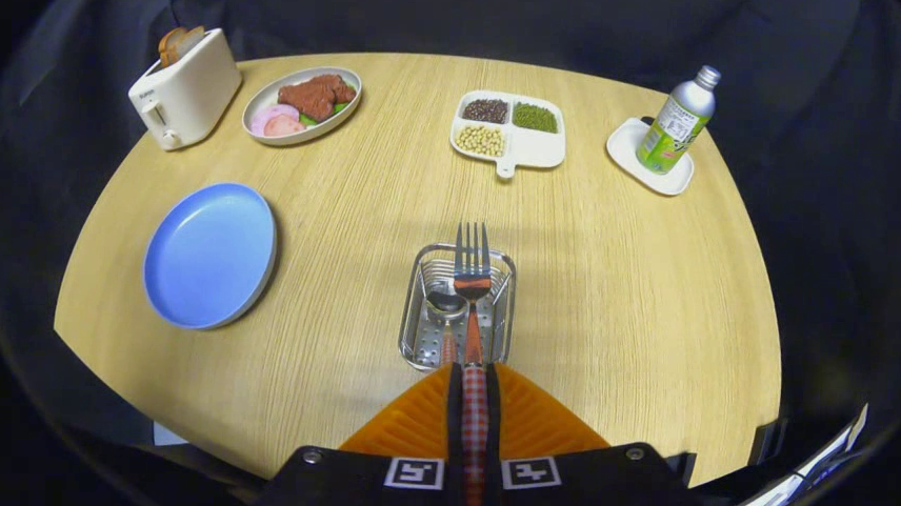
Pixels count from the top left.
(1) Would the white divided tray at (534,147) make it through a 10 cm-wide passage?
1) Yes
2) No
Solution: 2
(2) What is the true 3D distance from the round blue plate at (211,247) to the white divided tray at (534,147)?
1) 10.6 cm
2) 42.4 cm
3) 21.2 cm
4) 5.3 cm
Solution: 2
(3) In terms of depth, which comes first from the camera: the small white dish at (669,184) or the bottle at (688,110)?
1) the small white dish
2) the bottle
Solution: 2
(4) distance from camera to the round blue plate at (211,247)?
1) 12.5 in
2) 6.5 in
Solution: 1
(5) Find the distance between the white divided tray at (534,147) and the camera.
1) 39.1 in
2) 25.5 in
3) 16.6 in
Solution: 3
